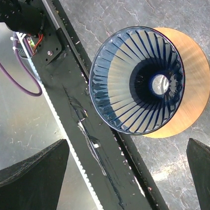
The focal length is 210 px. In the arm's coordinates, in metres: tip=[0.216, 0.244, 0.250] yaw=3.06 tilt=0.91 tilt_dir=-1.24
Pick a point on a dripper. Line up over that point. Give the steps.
Dripper: pixel (119, 94)
Going straight down, the gripper lands at: (151, 134)
Error right in the image ≈ -0.052 m
Error up in the image ≈ 0.038 m
Image right, in the arm's axes = (cos(yaw), sin(yaw)) = (cos(3.06), sin(3.06)) = (-0.997, 0.082)
Image up, in the arm's axes = (-sin(yaw), cos(yaw)) = (-0.082, -0.997)
Move = error right * image right + error up * image up = -0.052 * (-0.997, 0.082) + 0.038 * (-0.082, -0.997) = (0.049, -0.042) m
Goal = tip + move = (0.216, 0.244) + (0.049, -0.042) = (0.265, 0.202) m
Distance to move = sqrt(0.049^2 + (-0.042)^2) = 0.065 m
Lined up before the move (within 0.02 m)? 0.065 >= 0.02, so no
